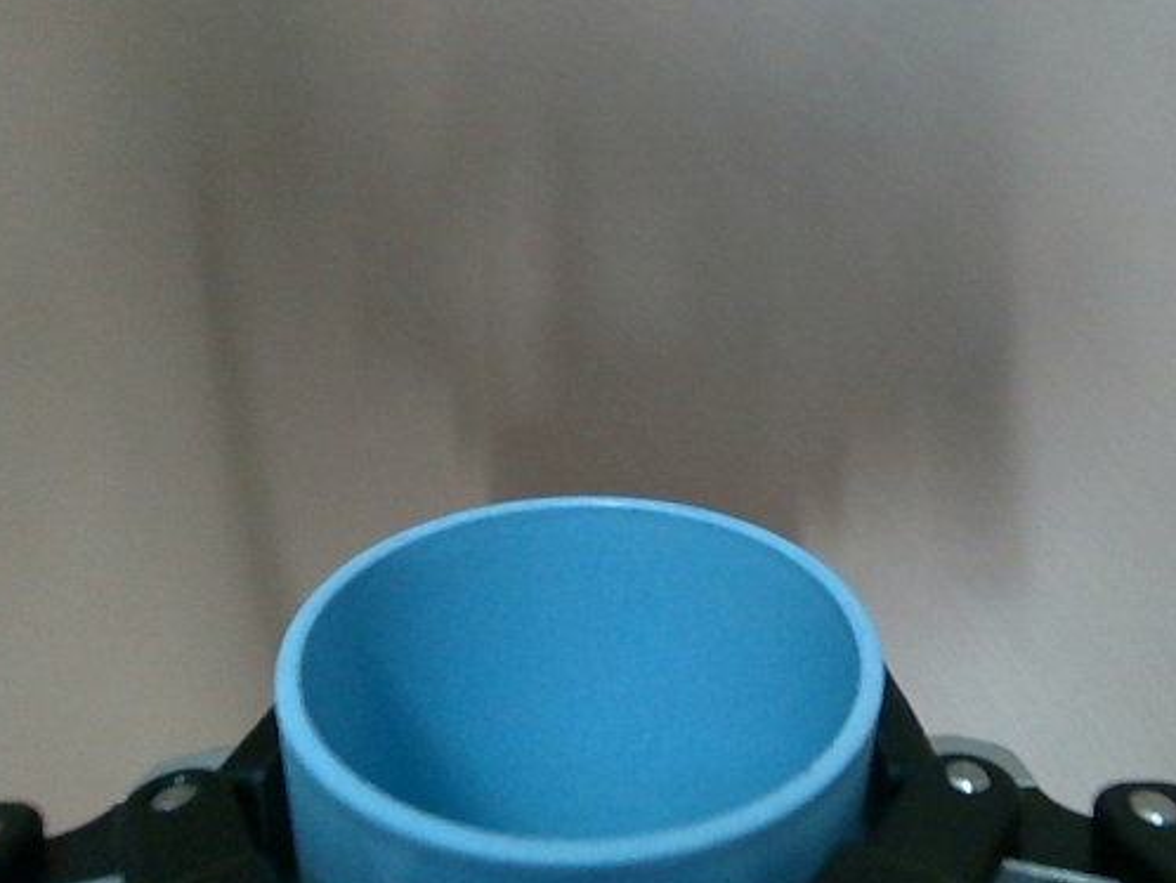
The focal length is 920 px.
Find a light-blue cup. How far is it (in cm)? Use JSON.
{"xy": [556, 700], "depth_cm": 15.7}
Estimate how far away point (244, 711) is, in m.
0.228
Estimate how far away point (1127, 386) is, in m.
0.183
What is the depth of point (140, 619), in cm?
23.5
